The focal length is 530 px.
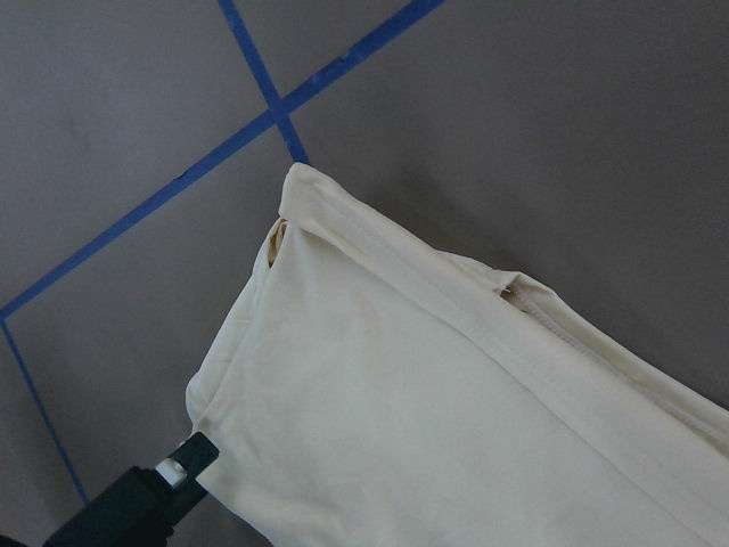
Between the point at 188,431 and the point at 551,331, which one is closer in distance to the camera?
the point at 551,331

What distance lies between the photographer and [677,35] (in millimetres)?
220

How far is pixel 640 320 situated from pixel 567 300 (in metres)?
0.034

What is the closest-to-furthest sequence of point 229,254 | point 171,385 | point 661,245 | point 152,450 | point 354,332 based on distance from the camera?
point 661,245 < point 354,332 < point 229,254 < point 171,385 < point 152,450

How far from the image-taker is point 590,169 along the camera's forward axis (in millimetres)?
246

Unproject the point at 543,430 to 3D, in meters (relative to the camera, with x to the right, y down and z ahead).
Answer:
(0.093, 0.082, 0.274)

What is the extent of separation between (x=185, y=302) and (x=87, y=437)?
0.208 m

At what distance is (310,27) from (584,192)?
0.172 m

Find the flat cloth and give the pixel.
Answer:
[433,399]

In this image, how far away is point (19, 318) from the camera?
49.7cm

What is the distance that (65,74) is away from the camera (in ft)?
1.298

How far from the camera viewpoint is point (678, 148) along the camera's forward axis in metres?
0.228

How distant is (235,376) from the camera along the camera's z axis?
1.184ft

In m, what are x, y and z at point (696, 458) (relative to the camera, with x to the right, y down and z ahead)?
(0.144, 0.081, 0.229)

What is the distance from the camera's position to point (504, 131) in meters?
0.260

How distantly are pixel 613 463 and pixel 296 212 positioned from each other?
0.207 meters

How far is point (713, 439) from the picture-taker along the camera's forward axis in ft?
0.786

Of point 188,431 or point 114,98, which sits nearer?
point 114,98
